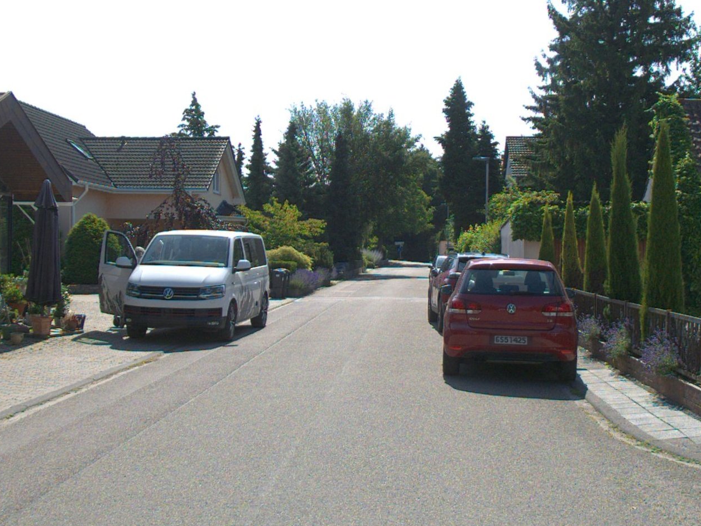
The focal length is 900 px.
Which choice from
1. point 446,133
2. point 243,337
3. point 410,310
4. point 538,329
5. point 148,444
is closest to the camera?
point 148,444

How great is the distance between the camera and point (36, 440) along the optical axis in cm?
787

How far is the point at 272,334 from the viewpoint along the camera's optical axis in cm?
1726

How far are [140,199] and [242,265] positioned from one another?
23.8 metres

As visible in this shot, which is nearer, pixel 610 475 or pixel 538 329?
pixel 610 475

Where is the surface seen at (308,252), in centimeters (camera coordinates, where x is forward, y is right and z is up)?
(4155, -192, 46)

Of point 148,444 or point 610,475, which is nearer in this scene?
point 610,475

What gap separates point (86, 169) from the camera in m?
37.3

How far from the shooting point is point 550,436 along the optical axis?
8.06 meters

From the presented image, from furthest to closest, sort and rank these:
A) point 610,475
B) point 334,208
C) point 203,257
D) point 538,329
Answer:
point 334,208 → point 203,257 → point 538,329 → point 610,475

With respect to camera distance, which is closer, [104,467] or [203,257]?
[104,467]

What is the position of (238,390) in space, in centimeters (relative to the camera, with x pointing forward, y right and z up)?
(1049, -130, -141)

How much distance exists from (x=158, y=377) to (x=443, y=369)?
3.78m

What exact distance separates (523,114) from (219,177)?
83.3 ft

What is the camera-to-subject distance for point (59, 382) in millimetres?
11181

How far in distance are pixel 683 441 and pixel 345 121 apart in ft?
174

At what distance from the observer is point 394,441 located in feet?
25.0

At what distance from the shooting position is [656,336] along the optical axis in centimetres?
1062

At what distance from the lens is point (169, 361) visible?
13.4 metres

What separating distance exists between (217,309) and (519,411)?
7523mm

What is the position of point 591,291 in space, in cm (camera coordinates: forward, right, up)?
(1515, 406, -46)

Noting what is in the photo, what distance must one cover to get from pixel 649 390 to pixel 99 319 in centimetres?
1298

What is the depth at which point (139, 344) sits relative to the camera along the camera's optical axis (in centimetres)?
1543
